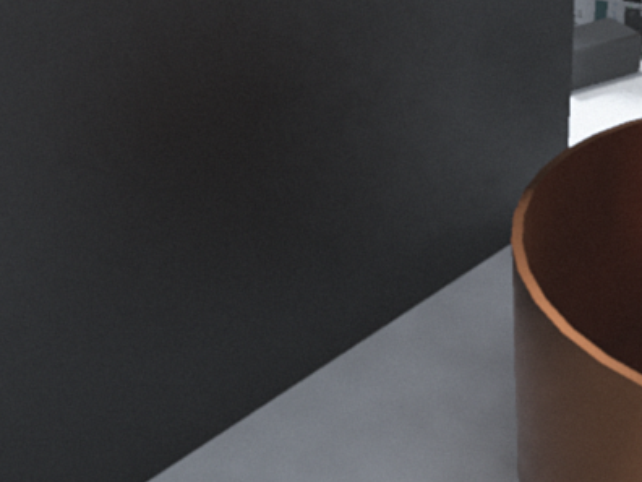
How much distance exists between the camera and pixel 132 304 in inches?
13.62

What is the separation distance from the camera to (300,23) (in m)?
0.349

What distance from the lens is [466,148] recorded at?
1.416ft

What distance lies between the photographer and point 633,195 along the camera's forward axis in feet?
1.248

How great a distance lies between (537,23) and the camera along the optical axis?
43.3 cm

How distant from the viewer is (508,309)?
1.444ft

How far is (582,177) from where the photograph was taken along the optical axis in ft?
1.187

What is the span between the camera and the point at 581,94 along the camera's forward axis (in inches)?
23.45

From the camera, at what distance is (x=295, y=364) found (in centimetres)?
41.0
